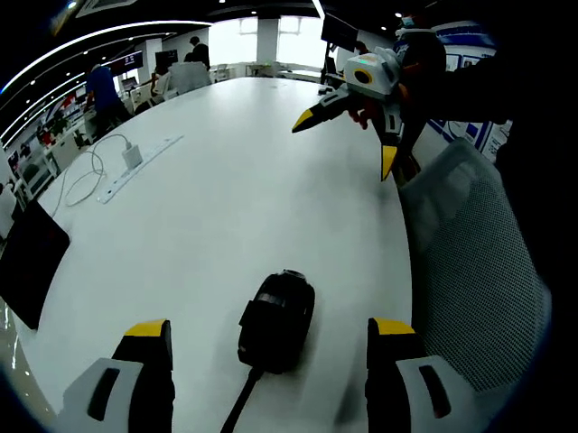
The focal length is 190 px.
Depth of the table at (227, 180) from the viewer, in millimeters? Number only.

332

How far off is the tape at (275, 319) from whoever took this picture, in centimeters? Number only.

11.6

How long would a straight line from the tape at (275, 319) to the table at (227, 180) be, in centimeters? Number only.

27.5

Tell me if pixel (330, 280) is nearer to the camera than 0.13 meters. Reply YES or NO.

NO

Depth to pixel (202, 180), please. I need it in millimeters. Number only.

330

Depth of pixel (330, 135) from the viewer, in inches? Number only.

19.7

